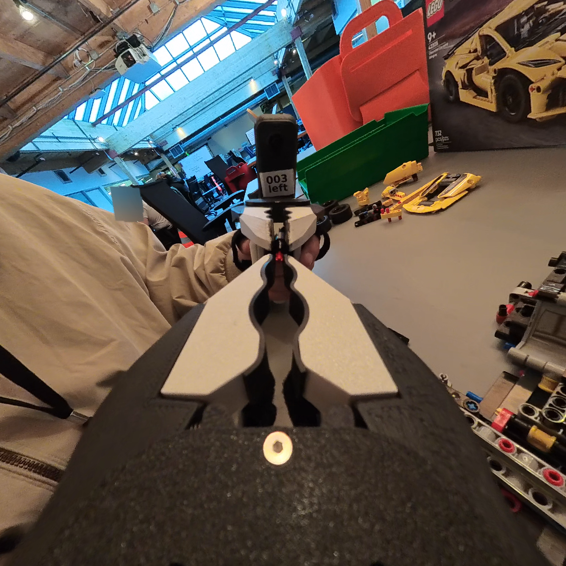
what depth is the point at (318, 400) at
Give it in mm.

71

What's the range from the camera to the point at (225, 164), in mm?

3268

Straight-line distance, the point at (467, 199) to the point at (225, 164), in mm?

3448

Which is further into the scene, the point at (233, 344) or the point at (467, 199)?

point at (467, 199)

